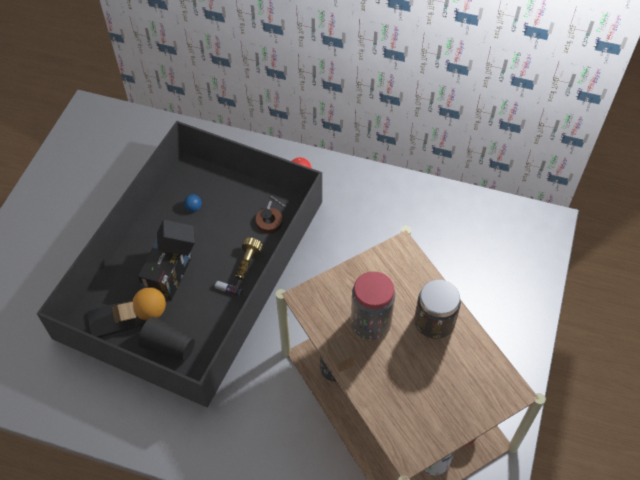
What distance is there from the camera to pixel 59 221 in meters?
2.062

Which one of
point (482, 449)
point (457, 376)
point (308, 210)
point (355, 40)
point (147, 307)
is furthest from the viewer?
point (355, 40)

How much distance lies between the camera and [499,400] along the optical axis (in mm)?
1517

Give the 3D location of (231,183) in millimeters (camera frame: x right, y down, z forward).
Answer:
(-225, -144, 2121)

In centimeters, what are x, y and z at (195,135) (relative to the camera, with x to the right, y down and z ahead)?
(-31.2, -26.2, 209.0)

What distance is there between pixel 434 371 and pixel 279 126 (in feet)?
3.914

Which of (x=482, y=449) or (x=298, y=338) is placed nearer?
(x=482, y=449)

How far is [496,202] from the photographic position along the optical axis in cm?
208.7

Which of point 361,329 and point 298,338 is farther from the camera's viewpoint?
point 298,338

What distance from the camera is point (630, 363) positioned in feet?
9.000

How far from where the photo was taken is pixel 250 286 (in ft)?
6.406

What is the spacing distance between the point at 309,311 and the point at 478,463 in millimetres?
479

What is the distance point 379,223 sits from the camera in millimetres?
2053

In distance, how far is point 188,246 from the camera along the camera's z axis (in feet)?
6.150

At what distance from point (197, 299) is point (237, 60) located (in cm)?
76.8

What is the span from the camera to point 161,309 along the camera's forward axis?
1864 millimetres

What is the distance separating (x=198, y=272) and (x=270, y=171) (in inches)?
12.32
